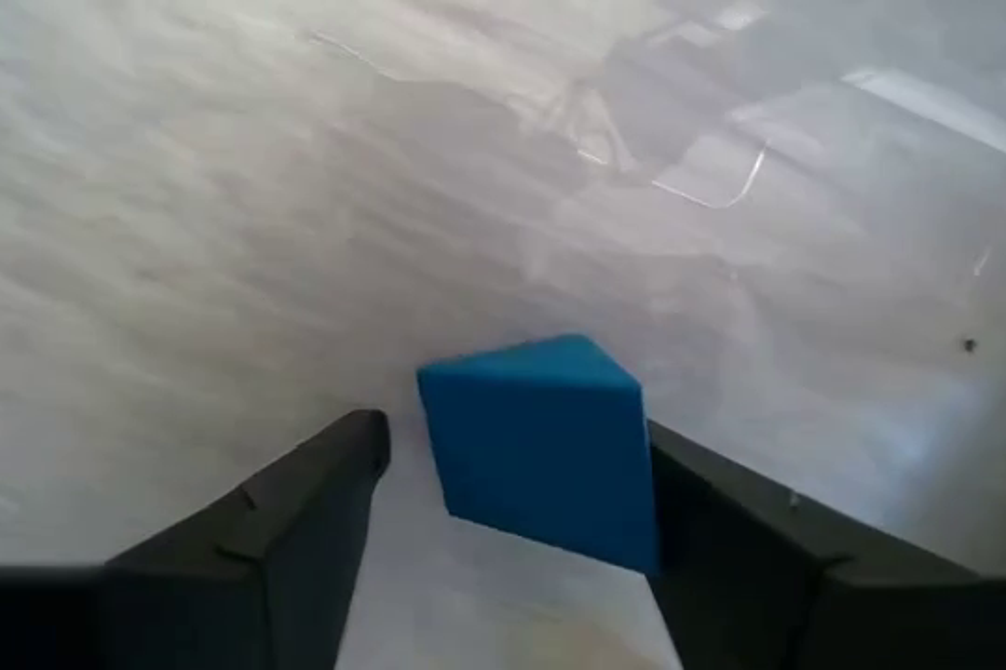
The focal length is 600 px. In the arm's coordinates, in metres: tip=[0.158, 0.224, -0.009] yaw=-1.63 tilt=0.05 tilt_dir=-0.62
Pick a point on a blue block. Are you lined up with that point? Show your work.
Blue block: at (537, 453)
Going straight down, the gripper lands at: (499, 435)
Error right in the picture ≈ 0.003 m
Error up in the picture ≈ 0.009 m, after correcting for the viewing angle (in raw pixels, the point is below the landing spot)
Picture right, in the arm's axes = (cos(yaw), sin(yaw)) = (cos(-1.63), sin(-1.63)) = (-0.059, -0.998)
Picture up, in the arm's axes = (-sin(yaw), cos(yaw)) = (0.998, -0.059)
Move = error right * picture right + error up * picture up = 0.003 * (-0.059, -0.998) + 0.009 * (0.998, -0.059) = (0.009, -0.004) m
Target = tip + move = (0.158, 0.224) + (0.009, -0.004) = (0.167, 0.220) m
Length of the move = sqrt(0.009^2 + (-0.004)^2) = 0.010 m
Lined up (within 0.02 m)? 0.010 < 0.02, so yes
